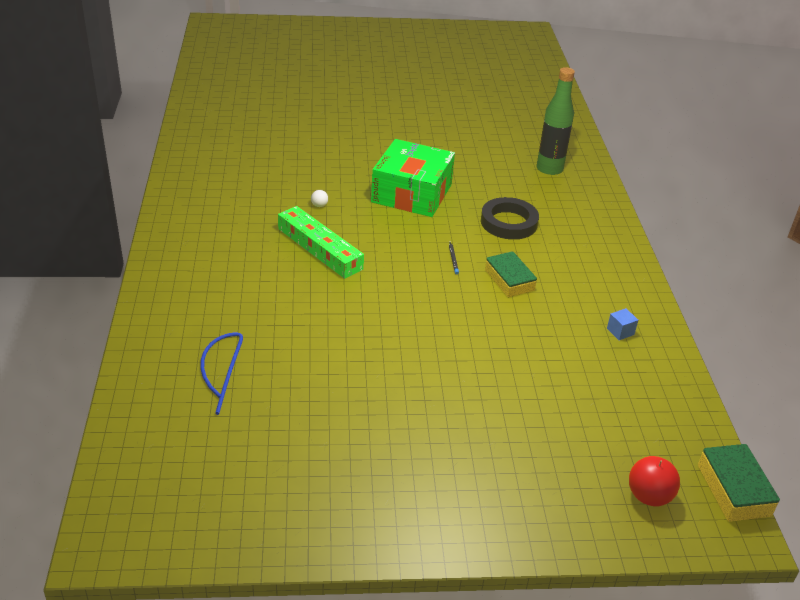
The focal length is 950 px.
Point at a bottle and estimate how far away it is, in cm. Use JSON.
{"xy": [557, 126], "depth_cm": 200.7}
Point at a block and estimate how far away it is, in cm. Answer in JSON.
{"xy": [622, 324], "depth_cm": 164.7}
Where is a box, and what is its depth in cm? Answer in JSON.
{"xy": [412, 177], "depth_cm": 189.1}
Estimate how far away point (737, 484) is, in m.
1.376
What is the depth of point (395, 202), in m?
1.937
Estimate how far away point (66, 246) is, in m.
2.756
